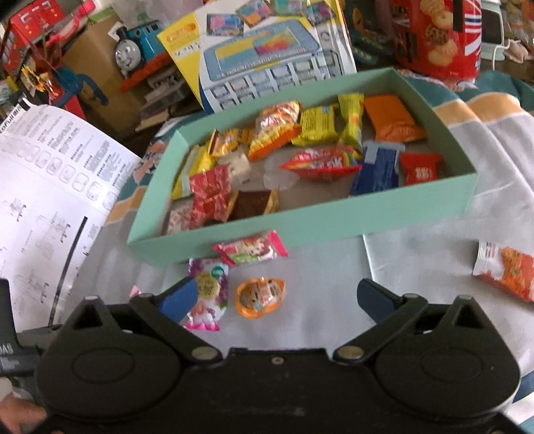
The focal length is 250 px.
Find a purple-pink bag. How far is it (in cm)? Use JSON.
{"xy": [209, 294], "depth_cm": 24.4}
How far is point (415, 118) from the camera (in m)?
0.277
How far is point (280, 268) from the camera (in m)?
0.245
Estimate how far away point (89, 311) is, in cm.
6.4
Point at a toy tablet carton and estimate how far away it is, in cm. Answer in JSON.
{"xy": [267, 53], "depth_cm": 35.9}
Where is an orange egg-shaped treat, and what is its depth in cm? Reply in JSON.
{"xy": [259, 295], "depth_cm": 21.8}
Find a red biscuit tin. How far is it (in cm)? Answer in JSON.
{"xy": [437, 37], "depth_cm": 26.1}
